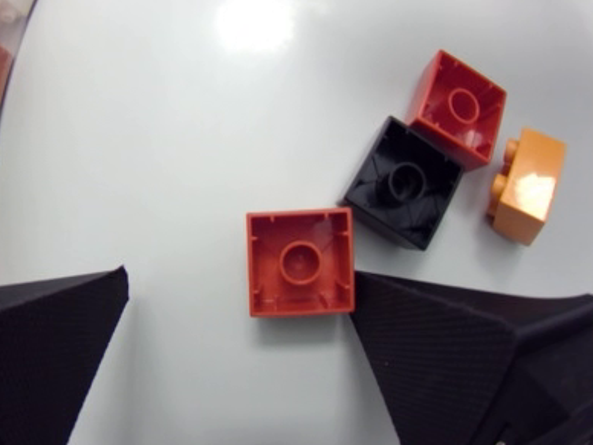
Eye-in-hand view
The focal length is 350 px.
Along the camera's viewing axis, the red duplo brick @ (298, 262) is 108 mm out.
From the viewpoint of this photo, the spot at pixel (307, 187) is 125 mm away.
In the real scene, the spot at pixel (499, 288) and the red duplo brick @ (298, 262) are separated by 89 mm, point to point.
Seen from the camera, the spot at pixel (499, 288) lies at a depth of 127 mm.
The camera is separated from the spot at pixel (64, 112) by 122 mm.
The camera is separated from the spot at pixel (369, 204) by 109 mm.
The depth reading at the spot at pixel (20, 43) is 120 mm.
